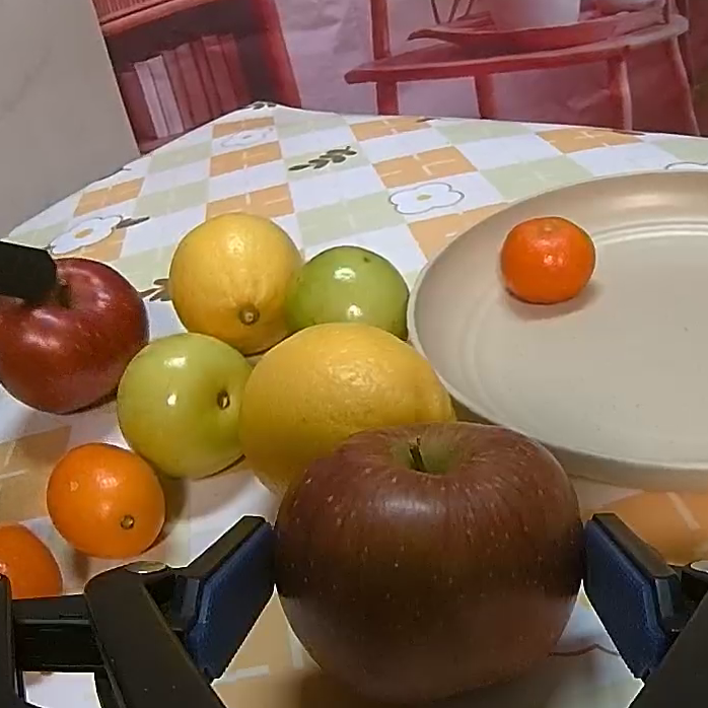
Q: Does the width of the dark red apple located at (426,564) exceed 10 cm? (yes/no)
A: No
Q: How far are the dark red apple located at (426,564) and the lemon located at (337,380) from each other?
A: roughly 8.5 cm
Q: nearer the camera? the lemon located at (337,380) or the dark red apple located at (426,564)
A: the dark red apple
